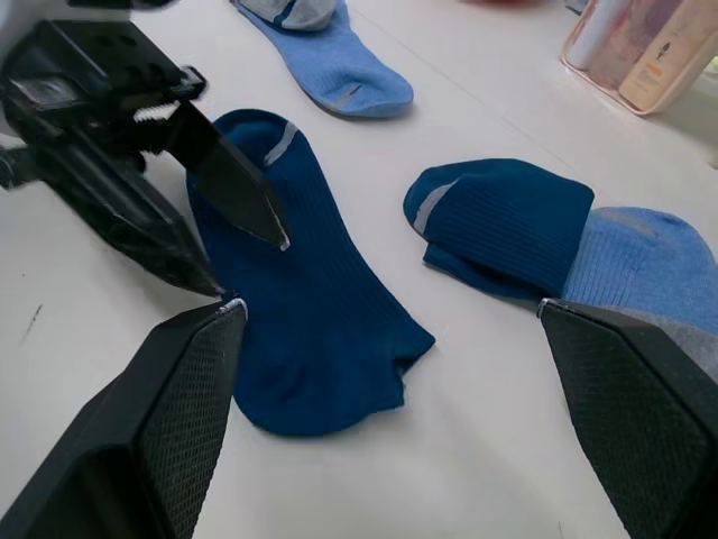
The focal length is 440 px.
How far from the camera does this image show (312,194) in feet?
0.841

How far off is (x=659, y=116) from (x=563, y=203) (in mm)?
249

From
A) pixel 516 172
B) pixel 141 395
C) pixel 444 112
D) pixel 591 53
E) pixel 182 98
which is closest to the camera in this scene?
pixel 141 395

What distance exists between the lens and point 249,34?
14.61 inches

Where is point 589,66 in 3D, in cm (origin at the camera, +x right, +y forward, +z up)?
(22.9, 42.6, 19.9)

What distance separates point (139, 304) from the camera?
20.4cm

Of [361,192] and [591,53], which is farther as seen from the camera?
[591,53]

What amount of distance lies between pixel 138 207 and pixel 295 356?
95 mm

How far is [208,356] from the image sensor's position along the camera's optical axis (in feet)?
0.262

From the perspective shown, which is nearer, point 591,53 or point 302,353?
point 302,353

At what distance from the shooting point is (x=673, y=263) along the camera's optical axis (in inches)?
10.09

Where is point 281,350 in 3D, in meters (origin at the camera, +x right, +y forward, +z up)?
(-0.035, 0.202, -0.038)

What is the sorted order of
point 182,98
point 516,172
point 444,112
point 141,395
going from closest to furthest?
point 141,395 < point 182,98 < point 516,172 < point 444,112

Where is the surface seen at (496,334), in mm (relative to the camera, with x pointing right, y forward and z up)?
(73, 230, -35)

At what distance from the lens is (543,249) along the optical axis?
237 mm

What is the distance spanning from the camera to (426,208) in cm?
25.8

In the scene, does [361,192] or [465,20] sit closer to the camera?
[361,192]

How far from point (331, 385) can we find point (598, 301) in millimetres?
154

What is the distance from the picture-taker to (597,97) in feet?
1.351

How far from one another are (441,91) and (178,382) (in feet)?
1.165

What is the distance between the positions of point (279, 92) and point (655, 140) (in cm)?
32.6

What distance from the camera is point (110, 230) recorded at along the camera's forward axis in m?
0.143

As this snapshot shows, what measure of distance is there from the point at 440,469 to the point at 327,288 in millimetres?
100
